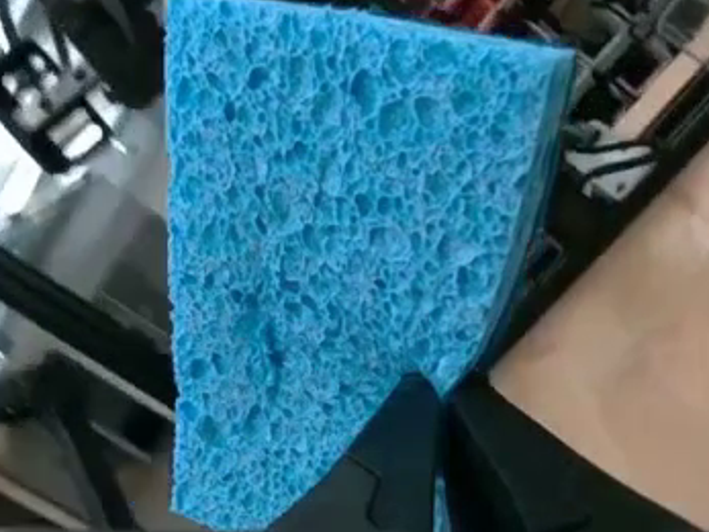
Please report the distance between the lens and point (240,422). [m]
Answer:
0.133 m
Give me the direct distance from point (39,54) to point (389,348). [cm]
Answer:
27.5 cm
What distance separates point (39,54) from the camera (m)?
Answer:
0.311 m
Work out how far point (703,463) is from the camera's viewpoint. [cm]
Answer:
35.2 cm
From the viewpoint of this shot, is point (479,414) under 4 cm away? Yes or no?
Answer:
No
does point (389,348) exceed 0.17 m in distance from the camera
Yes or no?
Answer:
No
